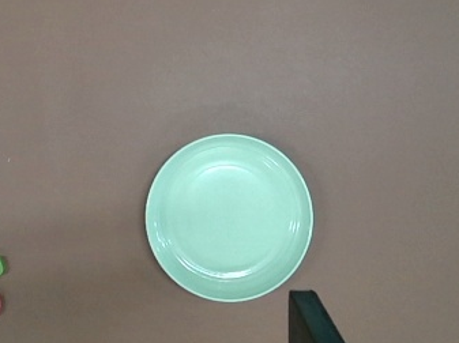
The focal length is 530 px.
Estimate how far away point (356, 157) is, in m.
0.646
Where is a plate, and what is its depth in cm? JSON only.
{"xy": [229, 208], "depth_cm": 64.4}
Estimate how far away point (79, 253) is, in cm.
65.1
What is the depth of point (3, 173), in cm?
66.1
